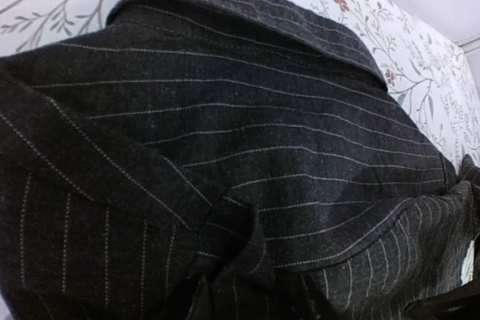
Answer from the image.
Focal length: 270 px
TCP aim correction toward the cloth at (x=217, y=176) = Left: 1.3 cm, up: 3.4 cm.
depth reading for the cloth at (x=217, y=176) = 10.2 cm.
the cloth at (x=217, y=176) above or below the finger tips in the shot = Above.
